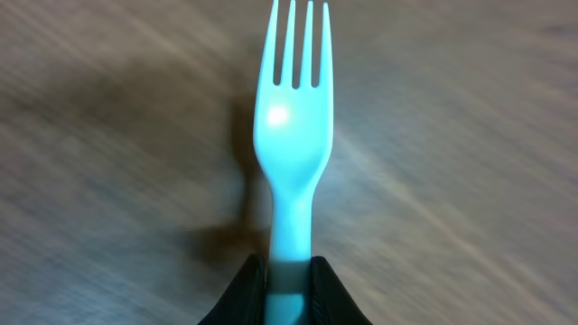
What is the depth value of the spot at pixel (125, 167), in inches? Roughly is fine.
Maybe 4 in.
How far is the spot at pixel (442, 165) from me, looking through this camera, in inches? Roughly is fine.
6 in.
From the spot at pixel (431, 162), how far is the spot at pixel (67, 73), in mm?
Close to 153 mm.
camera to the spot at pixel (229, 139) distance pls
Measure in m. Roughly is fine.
Close to 0.12 m.
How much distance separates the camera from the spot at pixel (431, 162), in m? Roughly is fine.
The depth is 0.14 m.
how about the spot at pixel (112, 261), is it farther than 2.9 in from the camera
yep
